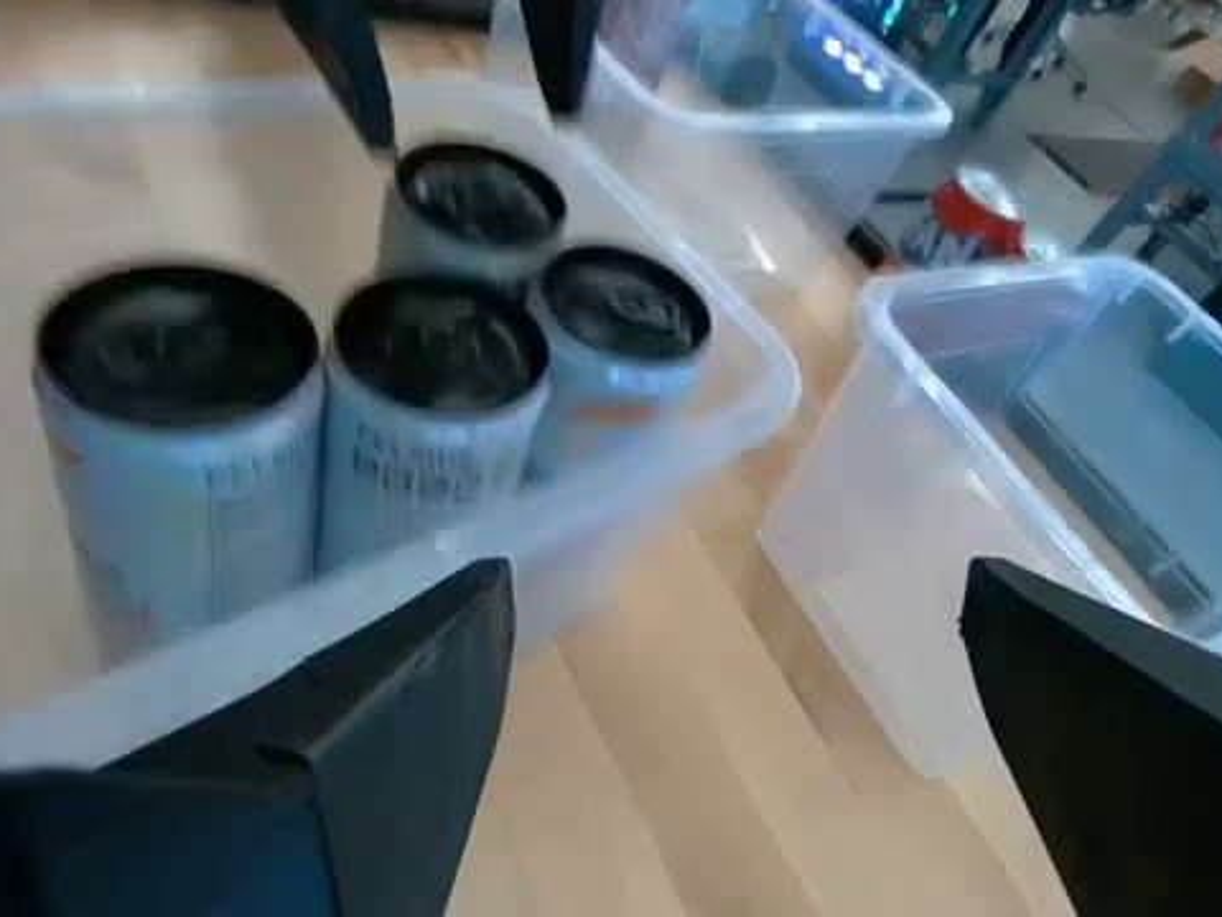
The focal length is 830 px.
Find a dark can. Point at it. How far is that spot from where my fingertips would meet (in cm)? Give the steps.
Where the fingertips would meet: pixel (754, 599), depth ≈ 10.9 cm
Dark can: pixel (439, 352), depth ≈ 20.7 cm
Forward = object depth - fingertip depth = 20.7 - 10.9 = 9.8 cm
Right of the fingertips ≈ -6.9 cm
Down from the fingertips ≈ -4.5 cm
Distance = sqrt(forward^2 + right^2 + down^2) = sqrt(9.8^2 + (-6.9)^2 + (-4.5)^2) = 12.8 cm
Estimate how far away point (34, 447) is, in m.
0.32
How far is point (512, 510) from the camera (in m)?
0.20
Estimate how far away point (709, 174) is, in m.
0.41
